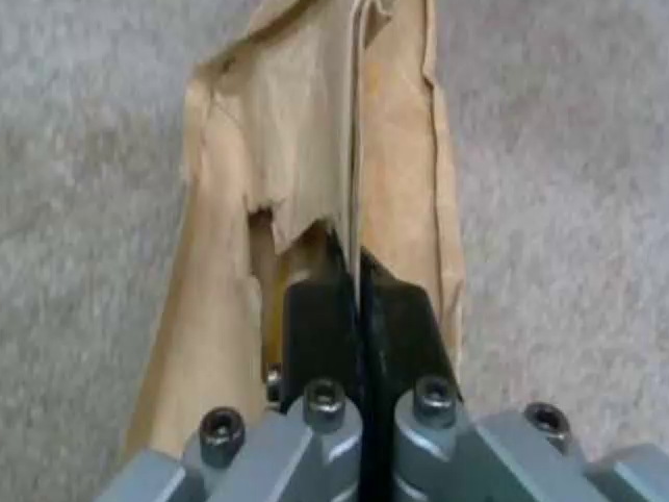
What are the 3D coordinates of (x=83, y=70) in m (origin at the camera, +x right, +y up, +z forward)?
(-0.088, 0.047, 0.172)

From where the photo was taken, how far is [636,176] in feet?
0.82

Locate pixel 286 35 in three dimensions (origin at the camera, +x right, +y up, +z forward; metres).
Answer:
(-0.015, 0.050, 0.158)

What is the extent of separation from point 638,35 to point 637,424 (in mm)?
174

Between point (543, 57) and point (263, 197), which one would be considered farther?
point (543, 57)

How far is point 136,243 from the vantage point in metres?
0.16

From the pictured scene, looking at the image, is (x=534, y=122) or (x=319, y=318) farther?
(x=534, y=122)

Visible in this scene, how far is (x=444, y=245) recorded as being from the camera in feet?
0.53

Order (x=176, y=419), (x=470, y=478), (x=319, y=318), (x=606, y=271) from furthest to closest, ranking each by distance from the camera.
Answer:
(x=606, y=271), (x=176, y=419), (x=319, y=318), (x=470, y=478)

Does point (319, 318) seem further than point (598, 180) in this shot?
No

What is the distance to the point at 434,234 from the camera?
161mm

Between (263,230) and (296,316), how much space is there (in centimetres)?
4.4

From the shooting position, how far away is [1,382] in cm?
13.2

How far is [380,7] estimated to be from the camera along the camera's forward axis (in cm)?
15.0

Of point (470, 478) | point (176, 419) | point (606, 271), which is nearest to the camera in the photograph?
point (470, 478)

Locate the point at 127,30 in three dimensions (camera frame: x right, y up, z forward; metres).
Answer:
(-0.077, 0.061, 0.184)

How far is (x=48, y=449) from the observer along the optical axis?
0.13m

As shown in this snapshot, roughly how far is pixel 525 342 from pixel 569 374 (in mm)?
19

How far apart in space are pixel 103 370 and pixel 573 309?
17.6 cm

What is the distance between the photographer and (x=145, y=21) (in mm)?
188

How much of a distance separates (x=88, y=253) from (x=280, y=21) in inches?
3.16

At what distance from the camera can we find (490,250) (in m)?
0.20
